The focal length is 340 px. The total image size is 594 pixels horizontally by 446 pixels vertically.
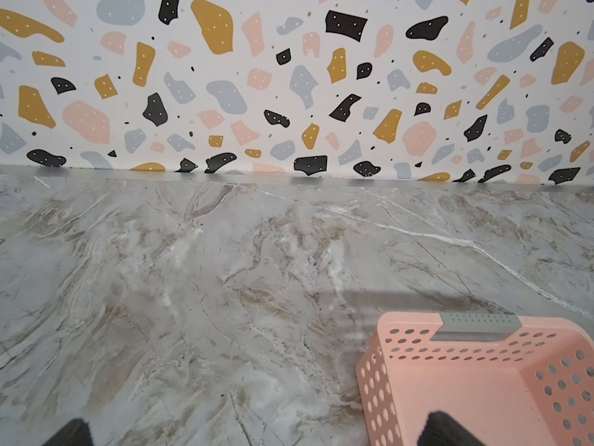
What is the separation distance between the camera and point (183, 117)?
1.487 ft

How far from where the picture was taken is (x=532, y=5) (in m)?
0.468

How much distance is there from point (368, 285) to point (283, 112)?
0.818 feet

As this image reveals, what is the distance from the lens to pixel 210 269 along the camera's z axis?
391mm

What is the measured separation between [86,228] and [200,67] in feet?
0.757

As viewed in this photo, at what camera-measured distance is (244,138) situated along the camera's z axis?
1.635ft

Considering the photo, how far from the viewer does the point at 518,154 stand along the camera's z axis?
2.101 feet

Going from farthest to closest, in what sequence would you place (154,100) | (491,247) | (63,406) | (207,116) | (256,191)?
(491,247)
(256,191)
(207,116)
(154,100)
(63,406)

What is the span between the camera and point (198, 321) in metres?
0.345

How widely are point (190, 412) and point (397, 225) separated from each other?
1.197 feet

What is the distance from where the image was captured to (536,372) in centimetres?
37.9

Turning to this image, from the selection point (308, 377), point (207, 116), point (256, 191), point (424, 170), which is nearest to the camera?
point (308, 377)

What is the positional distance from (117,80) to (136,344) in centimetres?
29.5

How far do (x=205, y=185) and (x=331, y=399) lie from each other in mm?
306

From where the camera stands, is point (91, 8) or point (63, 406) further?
point (91, 8)

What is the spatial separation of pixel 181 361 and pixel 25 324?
0.158m

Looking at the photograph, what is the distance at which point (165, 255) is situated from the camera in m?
0.388

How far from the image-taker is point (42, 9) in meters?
0.335

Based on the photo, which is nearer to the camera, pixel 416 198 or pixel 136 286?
pixel 136 286

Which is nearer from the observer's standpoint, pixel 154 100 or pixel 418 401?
pixel 418 401

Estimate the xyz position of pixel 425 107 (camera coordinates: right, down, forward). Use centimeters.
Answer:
(18.4, -15.6, 53.5)

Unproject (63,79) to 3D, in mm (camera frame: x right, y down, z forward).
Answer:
(-283, -161, 384)

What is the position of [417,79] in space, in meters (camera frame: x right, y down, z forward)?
(0.161, -0.182, 0.499)
